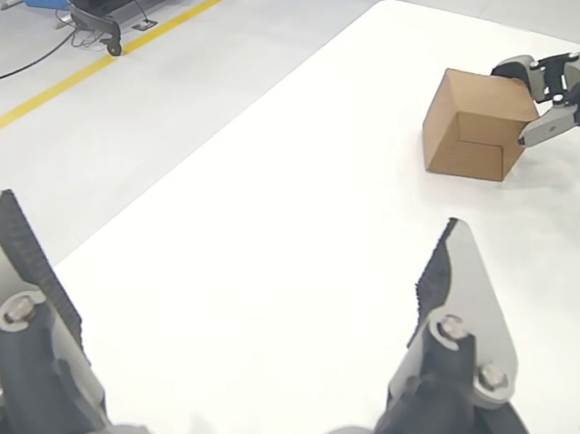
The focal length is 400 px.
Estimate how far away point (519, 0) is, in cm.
209.9
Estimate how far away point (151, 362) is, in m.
0.30
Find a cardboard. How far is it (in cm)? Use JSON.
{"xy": [475, 118], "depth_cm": 36.8}
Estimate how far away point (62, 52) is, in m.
2.13
